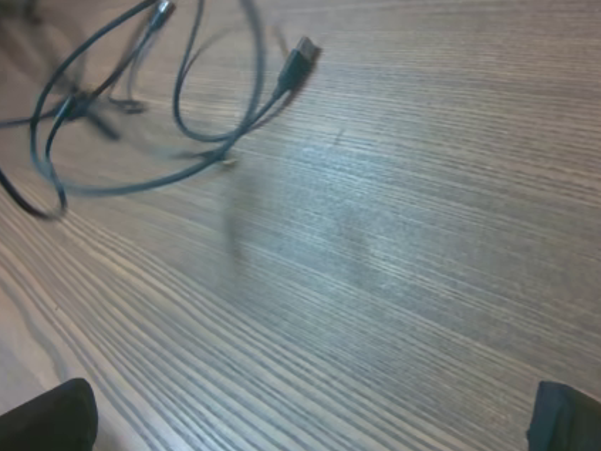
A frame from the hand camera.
Operator question: how far should I jog the arm left/right and up/down to center on the small plug @ (299, 64)?
18 millimeters to the left and 45 millimeters up.
Estimate the camera's range to the small plug @ (299, 64).
Close to 339 millimeters.
